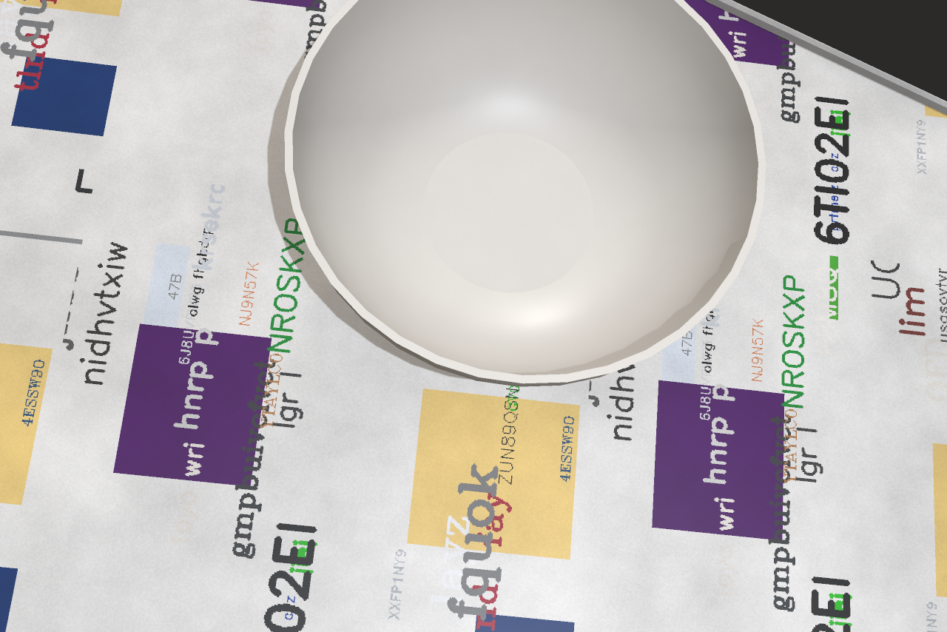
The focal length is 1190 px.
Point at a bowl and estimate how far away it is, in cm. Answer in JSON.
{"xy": [525, 178], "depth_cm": 52.1}
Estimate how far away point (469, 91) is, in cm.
52.3
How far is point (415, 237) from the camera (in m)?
0.507
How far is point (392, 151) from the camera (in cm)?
51.1
